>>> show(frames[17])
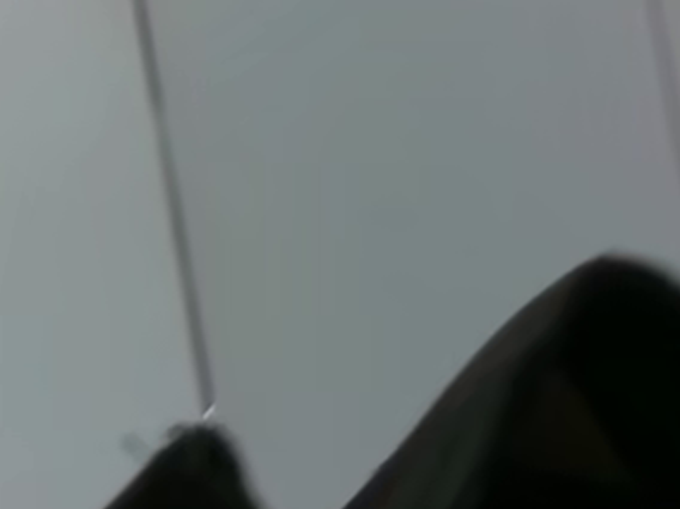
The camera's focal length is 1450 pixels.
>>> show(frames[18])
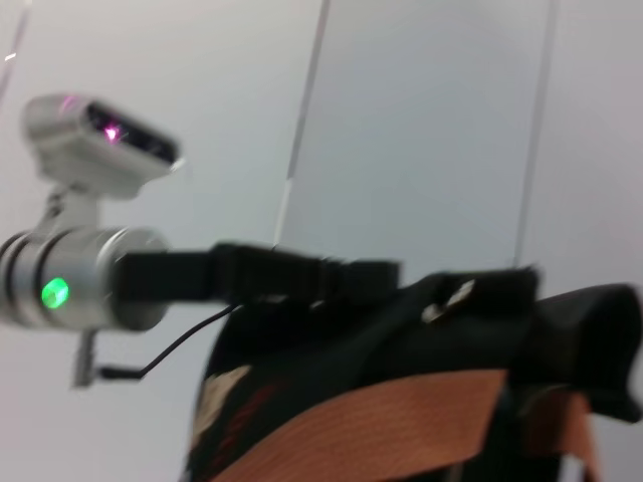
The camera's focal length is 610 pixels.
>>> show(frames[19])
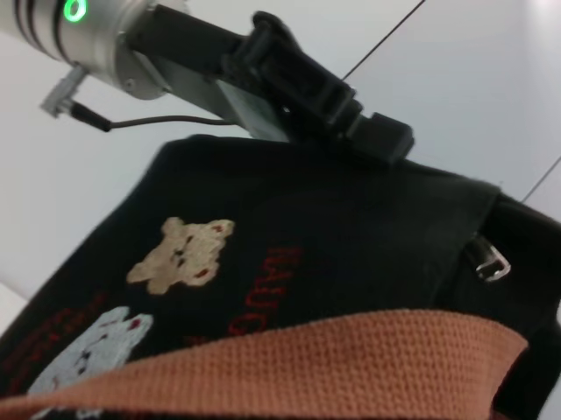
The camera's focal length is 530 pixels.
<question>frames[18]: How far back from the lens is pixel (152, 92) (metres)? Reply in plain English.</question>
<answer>In camera coordinates, pixel (152, 92) has a depth of 0.756 meters.</answer>
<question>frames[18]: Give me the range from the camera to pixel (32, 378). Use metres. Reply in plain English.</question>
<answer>From where the picture was taken, pixel (32, 378) is about 0.701 meters away.</answer>
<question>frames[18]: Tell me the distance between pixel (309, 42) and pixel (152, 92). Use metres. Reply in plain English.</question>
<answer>A straight line from pixel (309, 42) to pixel (152, 92) would be 0.249 meters long.</answer>
